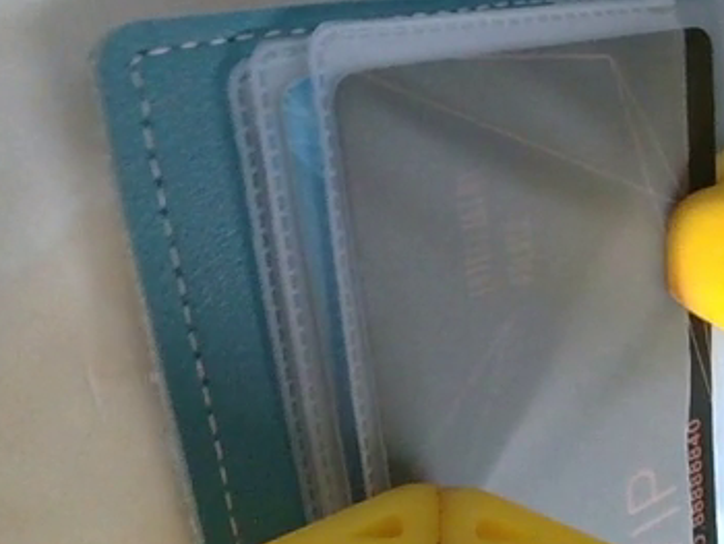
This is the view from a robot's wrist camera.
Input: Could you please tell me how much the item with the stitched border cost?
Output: I'm sorry, but the photo doesn't show what it cost.
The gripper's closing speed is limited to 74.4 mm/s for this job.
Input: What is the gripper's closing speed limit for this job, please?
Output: 74.4 mm/s
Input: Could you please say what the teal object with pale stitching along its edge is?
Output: It is a card holder with clear plastic sleeves inside.
Input: Depth of the card holder at column 187, row 269 from the viewer?
Output: 8.4 cm
Input: Depth estimate for the surface at column 114, row 209, please.
Output: 8.5 cm
Input: If you measured straight from the card holder at column 187, row 269 to the surface at column 34, row 356 with a ruler, what would you get?
Output: 1.7 cm
Input: Tell me the distance between the surface at column 143, row 331 and the surface at column 249, row 7.
Output: 3.7 cm
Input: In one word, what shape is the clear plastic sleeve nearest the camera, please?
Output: Rectangular
